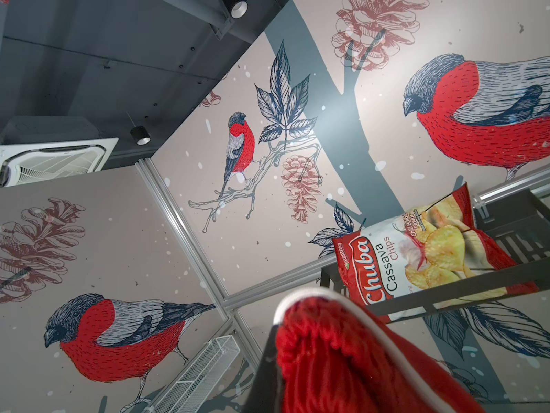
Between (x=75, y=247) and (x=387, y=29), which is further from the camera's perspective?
(x=75, y=247)

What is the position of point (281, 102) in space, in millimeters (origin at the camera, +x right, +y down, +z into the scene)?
(18, -241, 567)

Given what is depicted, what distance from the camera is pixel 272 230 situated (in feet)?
2.216

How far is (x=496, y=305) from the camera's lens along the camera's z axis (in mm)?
458

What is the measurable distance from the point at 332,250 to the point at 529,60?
0.496 m

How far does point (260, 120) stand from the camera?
0.606 m

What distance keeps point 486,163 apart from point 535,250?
15.9 cm

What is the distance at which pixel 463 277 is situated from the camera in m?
0.333

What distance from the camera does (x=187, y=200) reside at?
31.09 inches

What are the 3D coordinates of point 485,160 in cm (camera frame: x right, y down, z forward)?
(39.6, -8.0, 40.5)

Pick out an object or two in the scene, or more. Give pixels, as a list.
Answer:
- white drawstring (313,292)

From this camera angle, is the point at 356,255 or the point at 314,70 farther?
the point at 314,70

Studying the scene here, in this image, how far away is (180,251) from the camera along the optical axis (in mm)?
792

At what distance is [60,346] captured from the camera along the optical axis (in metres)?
0.523

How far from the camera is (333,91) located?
0.504 metres

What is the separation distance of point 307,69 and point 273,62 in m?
0.088

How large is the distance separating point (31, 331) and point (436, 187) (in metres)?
0.866

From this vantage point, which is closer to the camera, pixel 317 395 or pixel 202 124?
pixel 317 395
